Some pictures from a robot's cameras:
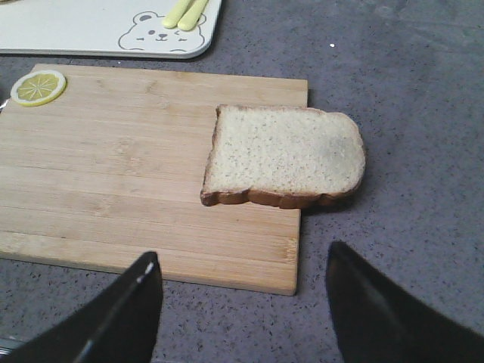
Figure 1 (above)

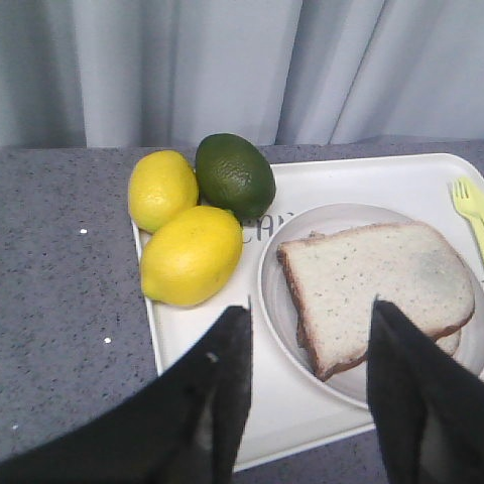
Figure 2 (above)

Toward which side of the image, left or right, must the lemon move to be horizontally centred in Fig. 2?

right

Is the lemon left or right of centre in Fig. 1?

left

